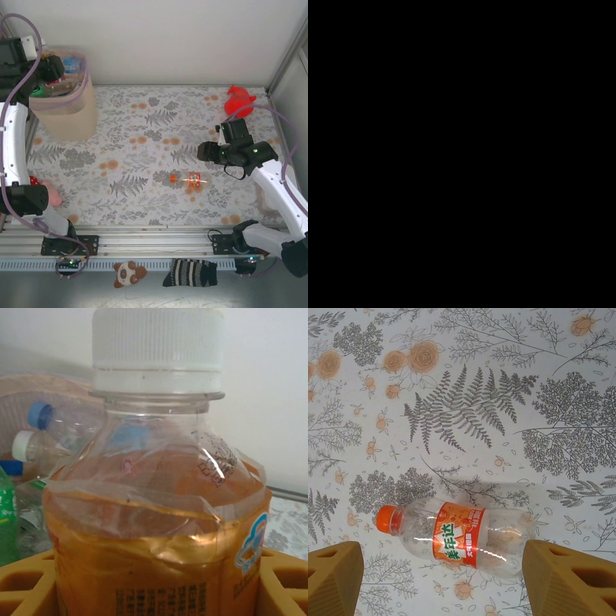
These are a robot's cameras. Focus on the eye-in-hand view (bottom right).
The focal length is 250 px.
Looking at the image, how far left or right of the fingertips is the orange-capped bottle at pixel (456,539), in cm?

1.3 centimeters right.

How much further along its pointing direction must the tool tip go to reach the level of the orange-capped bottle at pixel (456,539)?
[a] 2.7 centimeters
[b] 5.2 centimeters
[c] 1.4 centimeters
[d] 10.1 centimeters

[d]

